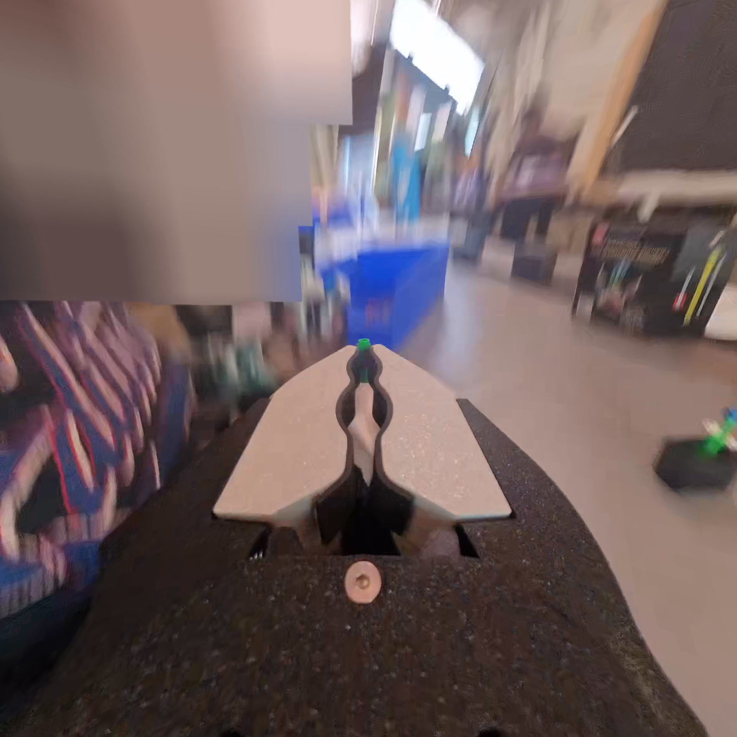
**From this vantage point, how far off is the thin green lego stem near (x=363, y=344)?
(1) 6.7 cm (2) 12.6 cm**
(2) 12.6 cm

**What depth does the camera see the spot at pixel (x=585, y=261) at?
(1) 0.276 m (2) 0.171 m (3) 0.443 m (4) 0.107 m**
(3) 0.443 m

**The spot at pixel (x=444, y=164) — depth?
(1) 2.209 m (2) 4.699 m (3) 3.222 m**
(3) 3.222 m

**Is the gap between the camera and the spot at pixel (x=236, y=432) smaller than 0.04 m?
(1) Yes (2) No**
(2) No

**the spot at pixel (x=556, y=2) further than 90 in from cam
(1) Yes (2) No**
(1) Yes

